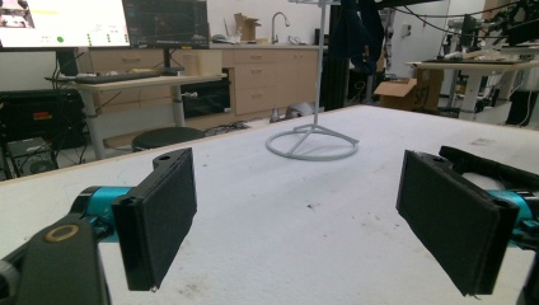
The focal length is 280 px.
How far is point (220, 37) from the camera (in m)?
2.823
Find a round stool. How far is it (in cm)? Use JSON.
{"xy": [169, 136], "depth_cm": 122.3}
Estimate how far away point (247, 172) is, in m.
0.327
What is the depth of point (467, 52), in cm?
212.7
